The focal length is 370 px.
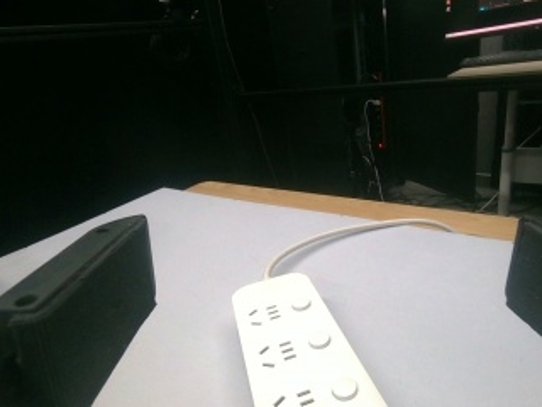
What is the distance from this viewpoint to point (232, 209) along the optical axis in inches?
22.80

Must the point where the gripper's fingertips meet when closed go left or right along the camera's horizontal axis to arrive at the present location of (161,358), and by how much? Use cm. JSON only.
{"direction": "left", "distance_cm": 10.0}

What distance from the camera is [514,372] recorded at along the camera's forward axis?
0.229 m

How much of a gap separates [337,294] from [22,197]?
86.6 cm

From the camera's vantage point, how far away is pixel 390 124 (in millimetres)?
2186

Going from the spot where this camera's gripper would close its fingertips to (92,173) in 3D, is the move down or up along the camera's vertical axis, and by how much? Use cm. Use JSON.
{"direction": "up", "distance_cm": 8.9}

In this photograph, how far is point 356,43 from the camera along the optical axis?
6.275ft

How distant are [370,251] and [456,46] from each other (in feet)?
5.402

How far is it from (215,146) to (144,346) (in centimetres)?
121.0

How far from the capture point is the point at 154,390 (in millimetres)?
266

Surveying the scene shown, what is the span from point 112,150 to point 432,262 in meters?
0.979

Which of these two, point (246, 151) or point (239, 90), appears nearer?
point (239, 90)

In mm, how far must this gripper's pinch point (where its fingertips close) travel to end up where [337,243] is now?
320

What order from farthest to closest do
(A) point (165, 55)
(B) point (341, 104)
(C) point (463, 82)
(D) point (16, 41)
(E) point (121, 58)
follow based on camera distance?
(B) point (341, 104) > (A) point (165, 55) > (E) point (121, 58) > (C) point (463, 82) > (D) point (16, 41)

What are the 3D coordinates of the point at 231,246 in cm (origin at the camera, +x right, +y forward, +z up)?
(-4.8, 45.9, -5.3)

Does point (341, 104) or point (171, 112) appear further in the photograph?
point (341, 104)

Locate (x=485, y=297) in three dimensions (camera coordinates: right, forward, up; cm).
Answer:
(17.9, 29.8, -7.9)

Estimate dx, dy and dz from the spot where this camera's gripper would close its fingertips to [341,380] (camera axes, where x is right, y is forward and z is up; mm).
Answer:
(27, 97, -95)

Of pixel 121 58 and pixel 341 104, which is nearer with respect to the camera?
pixel 121 58

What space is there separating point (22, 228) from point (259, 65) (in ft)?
3.491

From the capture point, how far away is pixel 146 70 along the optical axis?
3.840ft

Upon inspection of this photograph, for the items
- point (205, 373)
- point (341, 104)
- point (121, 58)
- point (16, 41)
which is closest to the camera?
point (205, 373)

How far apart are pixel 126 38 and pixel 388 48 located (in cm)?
145.8

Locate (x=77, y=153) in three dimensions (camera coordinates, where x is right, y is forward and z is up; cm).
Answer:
(-51.4, 99.9, 13.3)

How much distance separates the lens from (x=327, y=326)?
0.256 meters

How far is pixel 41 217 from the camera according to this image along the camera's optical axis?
3.060ft

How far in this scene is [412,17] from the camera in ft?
5.945
